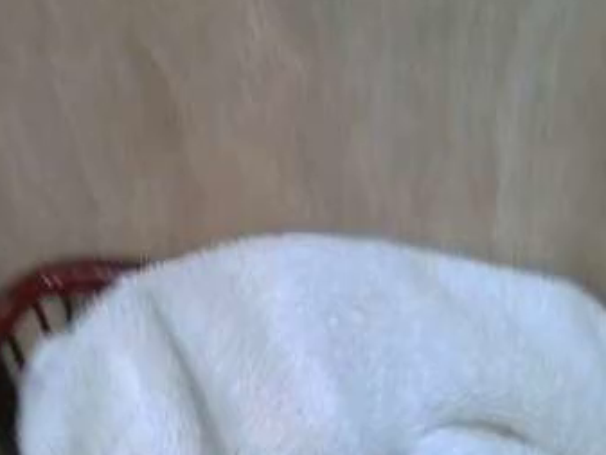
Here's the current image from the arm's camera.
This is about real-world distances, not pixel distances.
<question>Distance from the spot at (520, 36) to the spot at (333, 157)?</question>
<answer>9.1 cm</answer>
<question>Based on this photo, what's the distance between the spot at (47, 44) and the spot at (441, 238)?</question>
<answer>19.7 cm</answer>
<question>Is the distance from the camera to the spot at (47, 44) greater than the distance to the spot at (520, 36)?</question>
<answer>yes</answer>
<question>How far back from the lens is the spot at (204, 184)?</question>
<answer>30.0 cm</answer>
